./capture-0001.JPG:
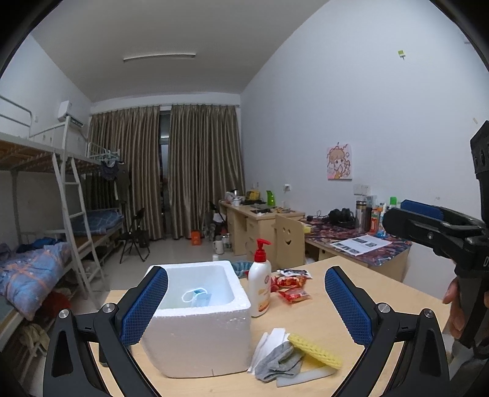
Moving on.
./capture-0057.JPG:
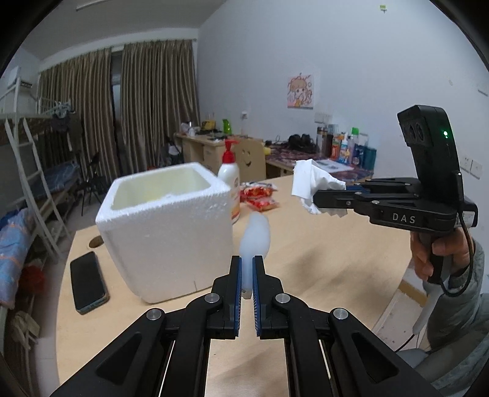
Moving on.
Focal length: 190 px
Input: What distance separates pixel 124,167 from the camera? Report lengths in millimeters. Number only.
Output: 3085
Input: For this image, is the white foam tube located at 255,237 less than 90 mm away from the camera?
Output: No.
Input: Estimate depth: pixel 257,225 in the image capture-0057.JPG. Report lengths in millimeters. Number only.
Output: 155
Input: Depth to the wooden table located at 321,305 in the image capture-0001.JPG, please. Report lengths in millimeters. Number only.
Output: 437
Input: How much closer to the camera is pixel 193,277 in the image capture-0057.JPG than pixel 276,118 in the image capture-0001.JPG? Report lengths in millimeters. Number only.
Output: 2102
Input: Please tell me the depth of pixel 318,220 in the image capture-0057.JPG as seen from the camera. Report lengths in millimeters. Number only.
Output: 476
